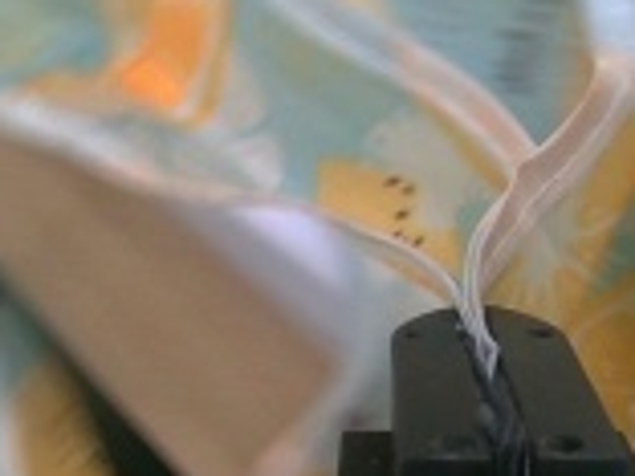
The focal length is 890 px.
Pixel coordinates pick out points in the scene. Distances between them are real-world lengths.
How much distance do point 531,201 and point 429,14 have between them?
5.4 centimetres

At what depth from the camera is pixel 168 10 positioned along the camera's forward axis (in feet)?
0.663

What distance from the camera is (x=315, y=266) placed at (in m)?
0.178

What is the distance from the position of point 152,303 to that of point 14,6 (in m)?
0.079

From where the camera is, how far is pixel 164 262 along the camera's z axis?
0.190 metres

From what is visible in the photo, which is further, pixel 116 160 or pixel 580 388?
pixel 116 160

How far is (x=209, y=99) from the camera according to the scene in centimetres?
19.5

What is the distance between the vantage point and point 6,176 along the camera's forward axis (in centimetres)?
20.9

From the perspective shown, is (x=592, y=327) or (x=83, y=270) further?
(x=83, y=270)

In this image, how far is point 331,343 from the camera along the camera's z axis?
0.172m

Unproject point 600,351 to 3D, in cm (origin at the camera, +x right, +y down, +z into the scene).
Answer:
(5.3, 2.1, 16.0)

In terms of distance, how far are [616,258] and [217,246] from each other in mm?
80

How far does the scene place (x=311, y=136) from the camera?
0.184 meters

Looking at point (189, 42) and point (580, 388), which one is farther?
point (189, 42)

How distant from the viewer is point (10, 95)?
0.210 metres

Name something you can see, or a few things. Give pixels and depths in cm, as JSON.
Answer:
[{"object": "cloth", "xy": [514, 233], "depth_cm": 14.9}]

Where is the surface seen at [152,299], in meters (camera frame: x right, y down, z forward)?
(-0.034, 0.013, 0.188)

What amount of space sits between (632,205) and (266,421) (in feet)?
0.266
